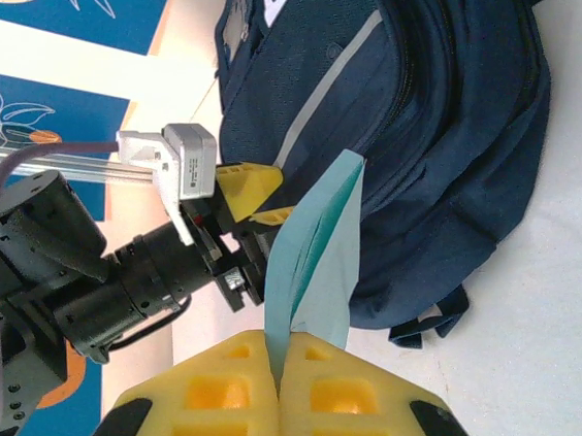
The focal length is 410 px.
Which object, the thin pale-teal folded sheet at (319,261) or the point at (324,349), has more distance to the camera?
The thin pale-teal folded sheet at (319,261)
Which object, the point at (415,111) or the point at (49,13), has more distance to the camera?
The point at (49,13)
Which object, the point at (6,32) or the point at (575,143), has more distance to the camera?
The point at (6,32)
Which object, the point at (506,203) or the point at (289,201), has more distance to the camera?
The point at (289,201)
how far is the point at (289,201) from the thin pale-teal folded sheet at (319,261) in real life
219mm
